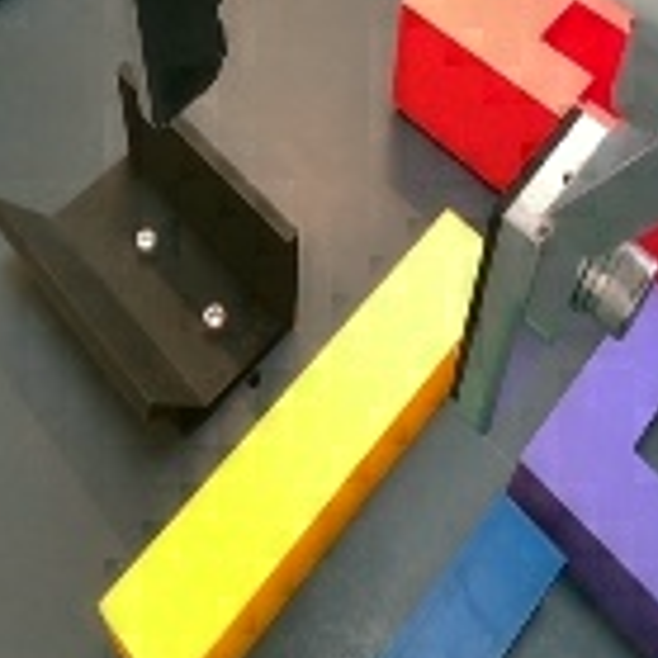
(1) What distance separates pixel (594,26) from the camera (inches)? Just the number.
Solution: 15.4
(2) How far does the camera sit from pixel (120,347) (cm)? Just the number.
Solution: 30.6
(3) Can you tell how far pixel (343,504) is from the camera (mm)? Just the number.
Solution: 291
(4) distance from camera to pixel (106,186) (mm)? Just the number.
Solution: 380
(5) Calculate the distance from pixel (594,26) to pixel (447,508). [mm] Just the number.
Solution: 207
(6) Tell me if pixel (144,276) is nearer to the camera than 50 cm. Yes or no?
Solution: yes
